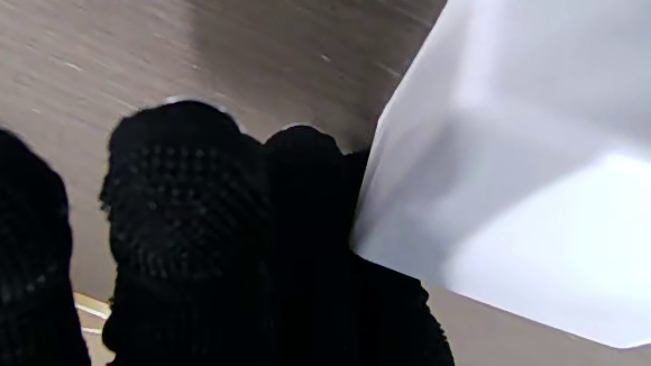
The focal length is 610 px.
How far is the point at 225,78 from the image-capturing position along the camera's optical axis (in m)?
0.127

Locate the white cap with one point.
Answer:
[601,181]

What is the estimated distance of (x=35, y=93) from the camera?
0.153m

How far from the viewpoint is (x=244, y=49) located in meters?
0.118

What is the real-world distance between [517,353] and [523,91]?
18.5 cm

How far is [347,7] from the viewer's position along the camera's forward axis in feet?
0.333

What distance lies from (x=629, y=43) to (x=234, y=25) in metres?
0.065

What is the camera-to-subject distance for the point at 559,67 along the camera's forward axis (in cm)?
7.3

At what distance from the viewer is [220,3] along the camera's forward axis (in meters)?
0.108

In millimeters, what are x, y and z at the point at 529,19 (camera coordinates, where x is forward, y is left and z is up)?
(75, -24, 20)

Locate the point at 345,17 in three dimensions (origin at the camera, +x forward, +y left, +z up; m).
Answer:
(0.104, -0.003, 0.028)

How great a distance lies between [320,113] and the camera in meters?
0.130

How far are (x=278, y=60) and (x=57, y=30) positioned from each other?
0.051 m

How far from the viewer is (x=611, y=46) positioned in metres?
0.075
